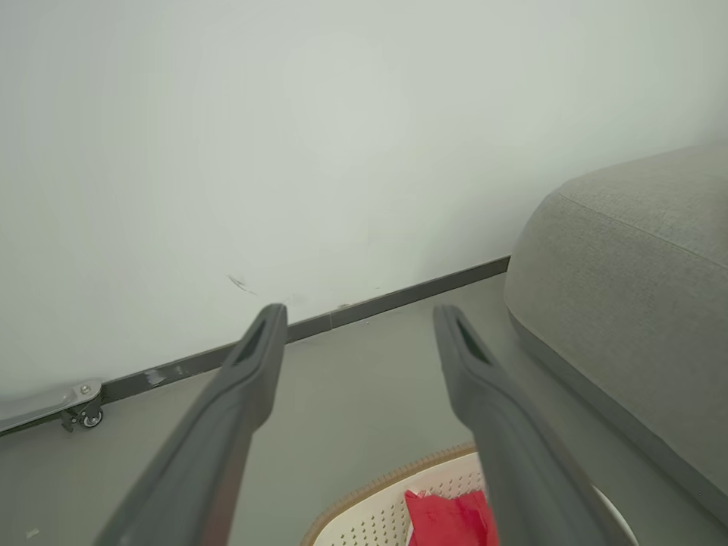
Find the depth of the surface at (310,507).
50.3cm
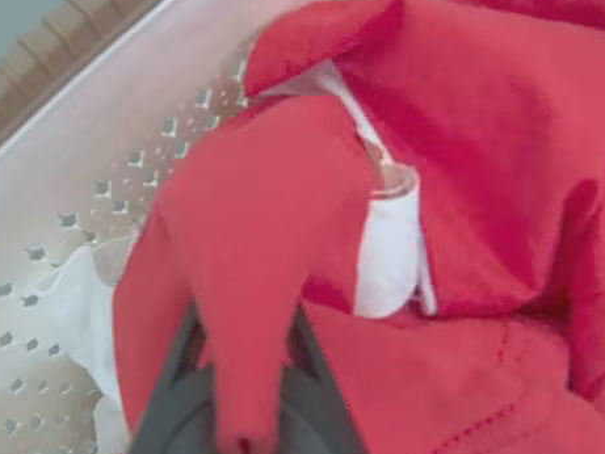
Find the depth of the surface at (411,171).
15.0cm
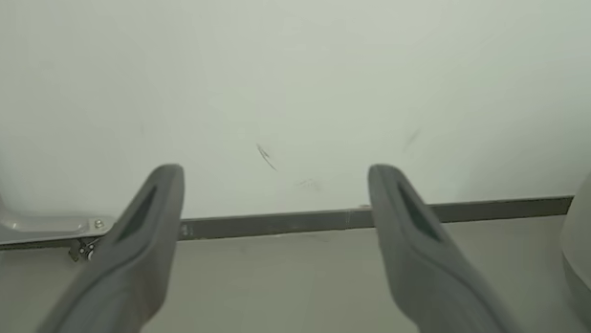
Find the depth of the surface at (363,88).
78.6cm
